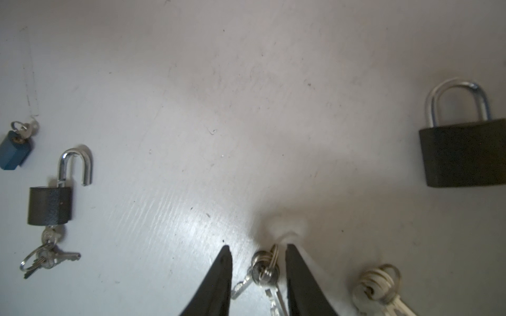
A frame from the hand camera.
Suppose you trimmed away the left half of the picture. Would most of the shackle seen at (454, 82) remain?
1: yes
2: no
1: yes
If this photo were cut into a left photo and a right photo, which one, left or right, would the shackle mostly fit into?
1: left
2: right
2: right
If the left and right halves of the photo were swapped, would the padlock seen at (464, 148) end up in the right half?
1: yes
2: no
2: no
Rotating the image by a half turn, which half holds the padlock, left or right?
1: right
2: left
2: left
